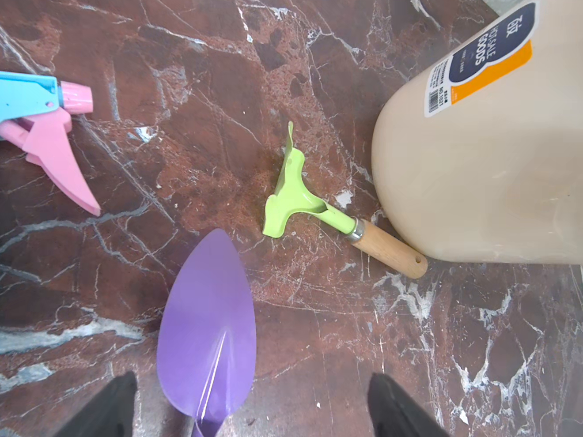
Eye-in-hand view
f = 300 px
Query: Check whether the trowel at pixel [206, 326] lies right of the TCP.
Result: no
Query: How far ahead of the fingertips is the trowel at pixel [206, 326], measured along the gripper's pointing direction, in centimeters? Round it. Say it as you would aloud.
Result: six centimetres
